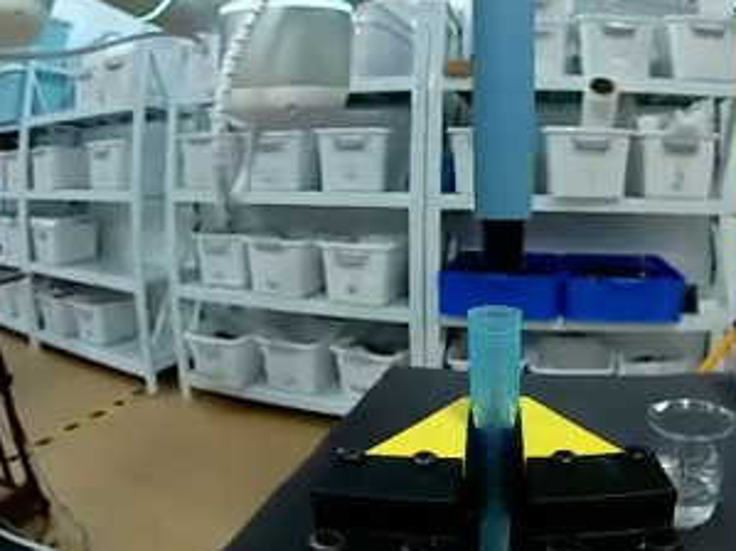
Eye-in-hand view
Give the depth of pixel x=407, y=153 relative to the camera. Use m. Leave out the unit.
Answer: 2.041
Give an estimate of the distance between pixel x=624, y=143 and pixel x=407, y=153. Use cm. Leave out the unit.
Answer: 87.3
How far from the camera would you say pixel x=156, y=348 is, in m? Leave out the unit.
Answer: 2.531
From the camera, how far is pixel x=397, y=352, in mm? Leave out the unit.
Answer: 2074
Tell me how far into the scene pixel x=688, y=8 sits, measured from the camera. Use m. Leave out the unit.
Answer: 1.764
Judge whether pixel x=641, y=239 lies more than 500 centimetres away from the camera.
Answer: no
